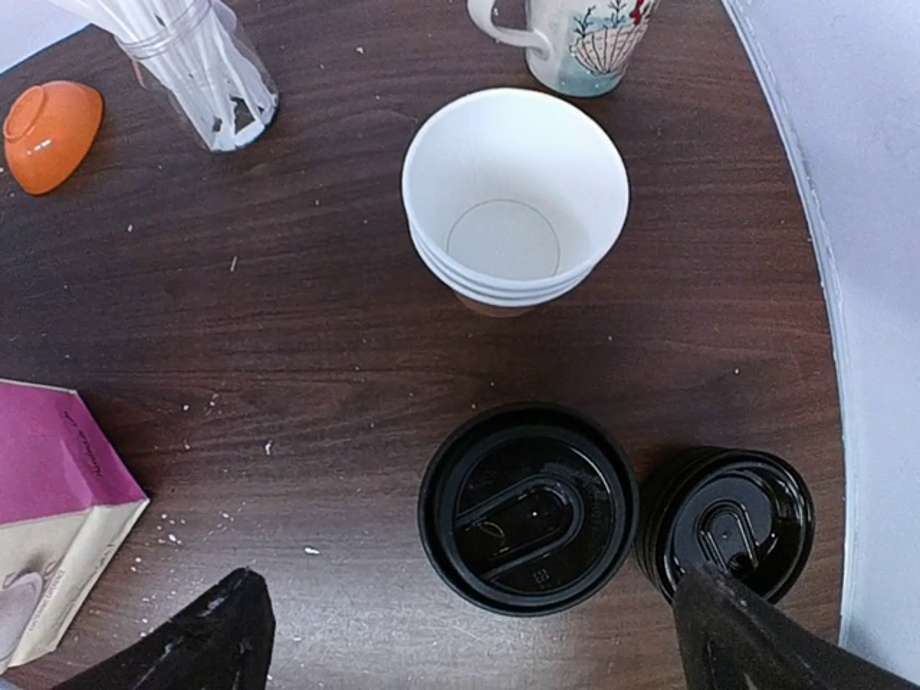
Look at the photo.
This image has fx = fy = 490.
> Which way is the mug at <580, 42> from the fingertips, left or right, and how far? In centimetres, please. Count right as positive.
+6.8
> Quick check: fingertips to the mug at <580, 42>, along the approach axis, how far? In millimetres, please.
243
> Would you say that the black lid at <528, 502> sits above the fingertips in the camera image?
yes
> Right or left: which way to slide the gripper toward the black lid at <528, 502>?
right
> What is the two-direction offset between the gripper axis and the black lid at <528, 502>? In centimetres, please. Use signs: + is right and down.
(+2.1, +3.6)
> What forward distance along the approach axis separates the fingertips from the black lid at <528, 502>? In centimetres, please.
7.2
